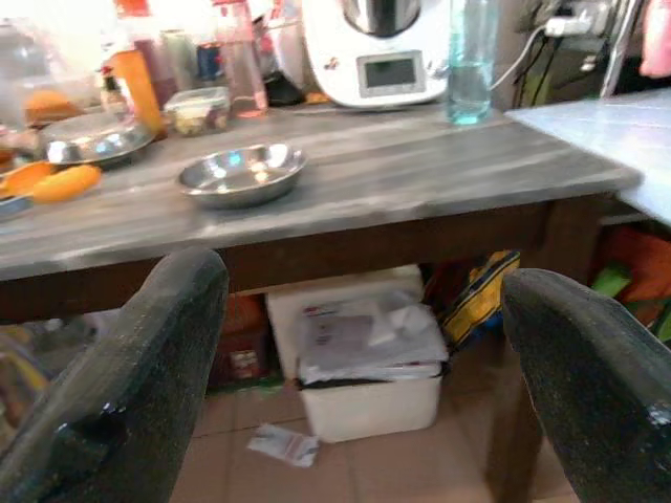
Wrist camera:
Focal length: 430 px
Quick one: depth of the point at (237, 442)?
around 102.5 centimeters
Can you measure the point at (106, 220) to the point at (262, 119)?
around 42.7 centimeters
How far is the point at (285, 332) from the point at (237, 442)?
around 28.6 centimeters
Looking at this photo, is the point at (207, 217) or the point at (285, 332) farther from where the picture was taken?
the point at (285, 332)
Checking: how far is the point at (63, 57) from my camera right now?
around 93.1 centimeters
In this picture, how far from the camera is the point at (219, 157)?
around 54.3 centimeters
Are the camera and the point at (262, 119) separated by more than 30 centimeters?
yes
